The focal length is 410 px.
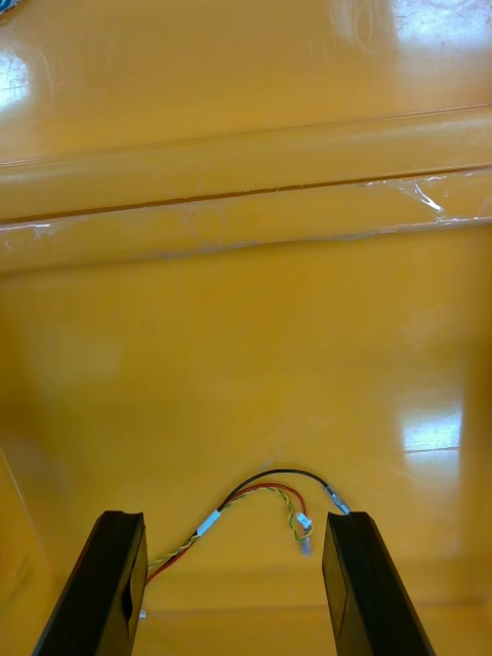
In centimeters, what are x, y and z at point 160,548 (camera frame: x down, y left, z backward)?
(14.7, 5.1, -26.7)

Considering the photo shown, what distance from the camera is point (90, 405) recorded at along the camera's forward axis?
227mm

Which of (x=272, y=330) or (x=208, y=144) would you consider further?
(x=272, y=330)

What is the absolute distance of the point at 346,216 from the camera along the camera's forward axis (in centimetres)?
12.3

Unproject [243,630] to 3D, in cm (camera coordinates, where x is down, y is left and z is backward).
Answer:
(21.1, -0.4, -27.9)

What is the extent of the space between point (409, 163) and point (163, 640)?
0.330 m

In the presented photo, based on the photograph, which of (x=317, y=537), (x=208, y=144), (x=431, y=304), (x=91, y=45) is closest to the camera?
(x=208, y=144)

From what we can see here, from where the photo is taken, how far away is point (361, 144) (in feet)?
0.381

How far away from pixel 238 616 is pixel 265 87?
32.7cm

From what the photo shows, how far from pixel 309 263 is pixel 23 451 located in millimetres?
199

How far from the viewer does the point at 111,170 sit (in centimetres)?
12.0

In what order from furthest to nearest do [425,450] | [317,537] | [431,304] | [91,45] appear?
[317,537] → [425,450] → [431,304] → [91,45]

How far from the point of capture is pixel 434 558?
26.5cm

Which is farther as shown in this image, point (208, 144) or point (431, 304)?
point (431, 304)

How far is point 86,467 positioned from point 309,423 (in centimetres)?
13.6

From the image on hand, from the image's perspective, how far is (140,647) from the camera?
27.9cm

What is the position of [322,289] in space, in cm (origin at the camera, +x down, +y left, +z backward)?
(-1.9, -4.2, -19.8)

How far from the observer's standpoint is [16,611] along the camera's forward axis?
24.6cm

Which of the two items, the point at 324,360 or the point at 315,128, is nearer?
the point at 315,128

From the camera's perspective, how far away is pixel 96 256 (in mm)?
130

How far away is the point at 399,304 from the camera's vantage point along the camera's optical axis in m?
0.200

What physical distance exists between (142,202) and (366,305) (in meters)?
0.124

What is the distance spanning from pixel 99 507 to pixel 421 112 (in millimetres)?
277
